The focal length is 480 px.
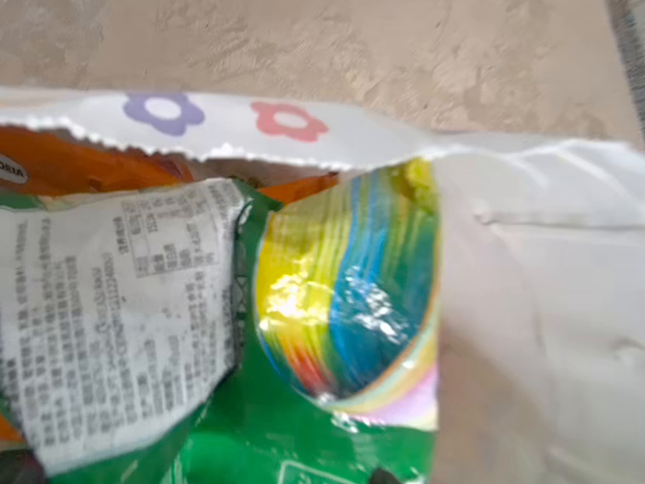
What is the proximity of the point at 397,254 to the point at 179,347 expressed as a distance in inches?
2.28

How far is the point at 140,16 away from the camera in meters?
0.312

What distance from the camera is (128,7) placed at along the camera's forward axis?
1.010ft

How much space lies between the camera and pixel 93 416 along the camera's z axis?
0.091 m

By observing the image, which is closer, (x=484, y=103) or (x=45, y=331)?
(x=45, y=331)

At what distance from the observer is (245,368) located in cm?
11.6

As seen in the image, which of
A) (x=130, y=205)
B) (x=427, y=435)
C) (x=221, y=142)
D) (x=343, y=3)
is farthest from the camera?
(x=343, y=3)

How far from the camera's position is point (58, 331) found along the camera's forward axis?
90 millimetres

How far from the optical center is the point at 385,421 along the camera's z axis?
0.127 metres

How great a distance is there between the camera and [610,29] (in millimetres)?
527

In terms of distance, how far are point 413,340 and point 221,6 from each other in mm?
298

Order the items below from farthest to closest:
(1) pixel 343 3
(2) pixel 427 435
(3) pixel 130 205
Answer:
(1) pixel 343 3
(2) pixel 427 435
(3) pixel 130 205

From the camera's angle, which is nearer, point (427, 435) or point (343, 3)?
point (427, 435)

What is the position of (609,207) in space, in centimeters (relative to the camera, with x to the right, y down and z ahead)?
(6.5, -0.8, 13.5)

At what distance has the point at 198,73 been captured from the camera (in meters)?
0.331

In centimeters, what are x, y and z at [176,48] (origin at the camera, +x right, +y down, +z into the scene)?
(-10.5, -13.0, 32.4)

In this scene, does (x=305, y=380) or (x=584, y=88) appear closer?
(x=305, y=380)

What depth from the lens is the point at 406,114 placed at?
416mm

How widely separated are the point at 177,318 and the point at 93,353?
19 mm

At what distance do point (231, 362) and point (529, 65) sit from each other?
0.449m

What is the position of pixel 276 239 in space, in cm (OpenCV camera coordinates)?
(-1.2, -0.1, 11.8)

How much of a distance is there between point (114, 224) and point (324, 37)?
318 mm
